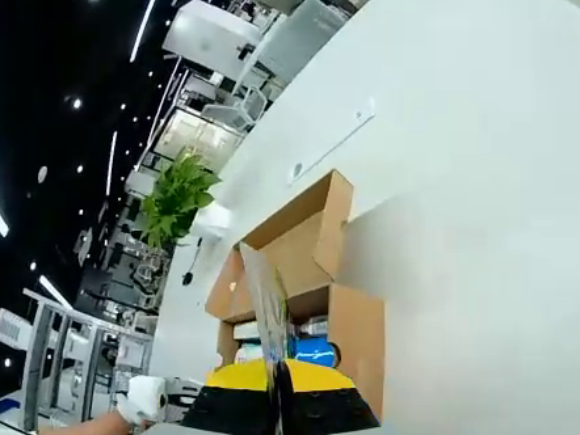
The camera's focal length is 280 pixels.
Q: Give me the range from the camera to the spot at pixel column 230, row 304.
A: 49.7 cm
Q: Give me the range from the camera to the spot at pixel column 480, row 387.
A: 17.0 cm
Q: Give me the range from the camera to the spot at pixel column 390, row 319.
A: 29.7 cm
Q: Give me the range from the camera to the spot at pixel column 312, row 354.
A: 29.4 cm
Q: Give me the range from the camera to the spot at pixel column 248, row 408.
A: 6.5 cm
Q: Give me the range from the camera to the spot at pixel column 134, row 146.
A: 539.4 cm
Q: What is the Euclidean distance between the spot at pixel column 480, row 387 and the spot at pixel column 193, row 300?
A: 108.9 cm
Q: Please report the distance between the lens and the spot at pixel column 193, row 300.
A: 107.0 cm
